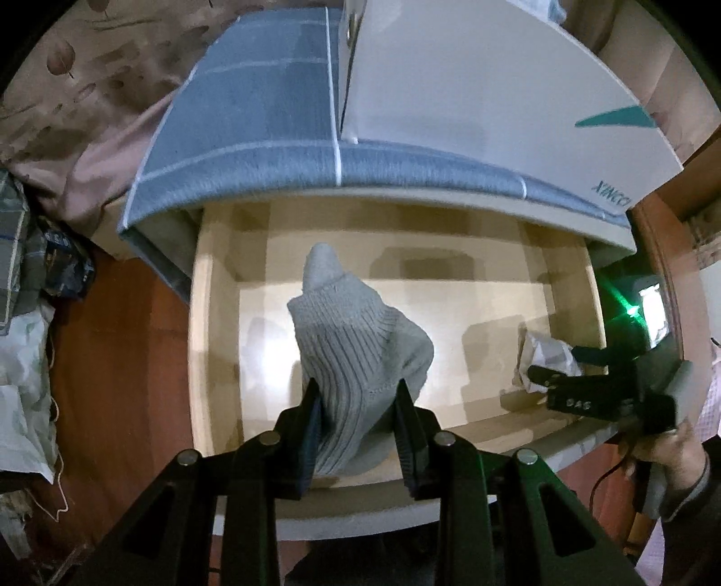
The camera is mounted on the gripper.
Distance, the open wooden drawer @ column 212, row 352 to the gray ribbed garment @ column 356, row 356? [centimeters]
about 12.8 cm
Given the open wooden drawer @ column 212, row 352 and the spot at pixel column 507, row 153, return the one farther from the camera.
the open wooden drawer @ column 212, row 352
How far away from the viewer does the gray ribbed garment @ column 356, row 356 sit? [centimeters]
about 10.7 cm
